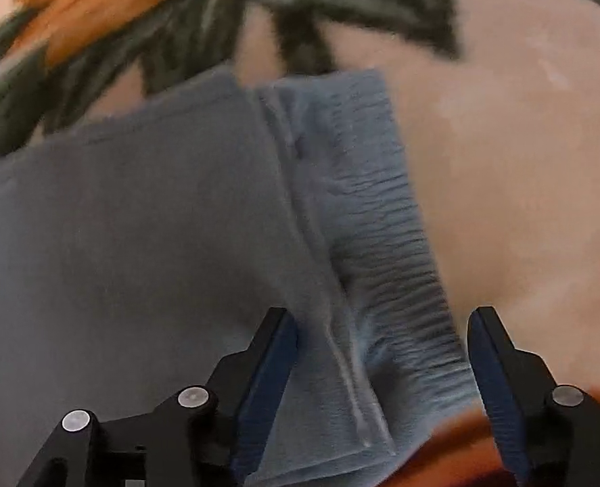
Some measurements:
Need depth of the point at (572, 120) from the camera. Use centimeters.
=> 16 cm or so.
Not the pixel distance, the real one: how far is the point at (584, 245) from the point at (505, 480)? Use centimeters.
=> It comes to 10 cm.
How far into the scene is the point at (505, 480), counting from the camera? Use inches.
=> I'd say 5 in.
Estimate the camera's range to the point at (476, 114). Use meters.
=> Roughly 0.16 m.
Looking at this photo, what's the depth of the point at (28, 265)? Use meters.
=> It's about 0.15 m away.
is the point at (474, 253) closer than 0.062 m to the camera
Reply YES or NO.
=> NO
